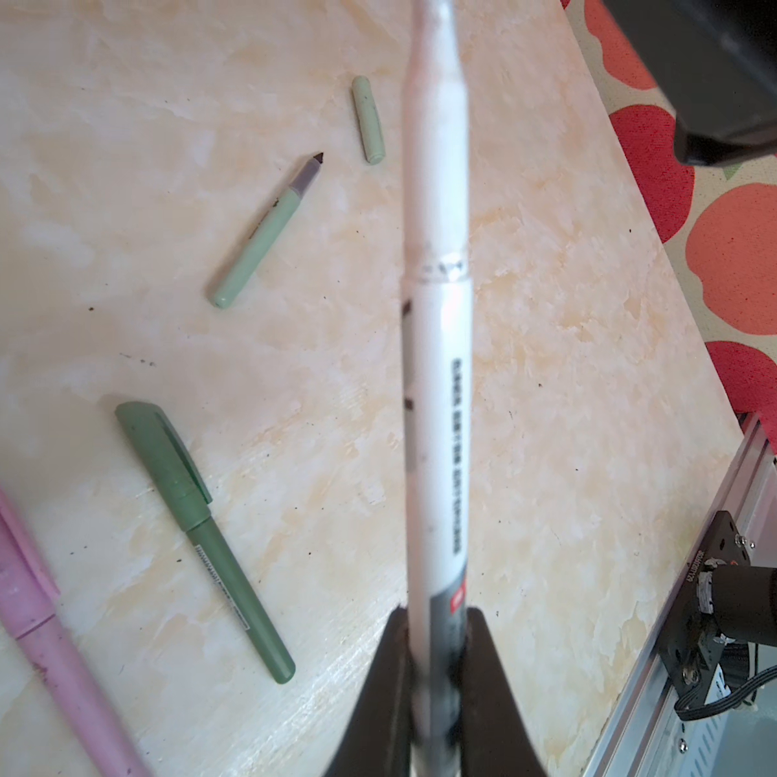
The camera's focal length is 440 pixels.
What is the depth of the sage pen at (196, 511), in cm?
19.0
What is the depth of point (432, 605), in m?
0.072
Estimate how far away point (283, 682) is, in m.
0.202
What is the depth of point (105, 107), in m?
0.217
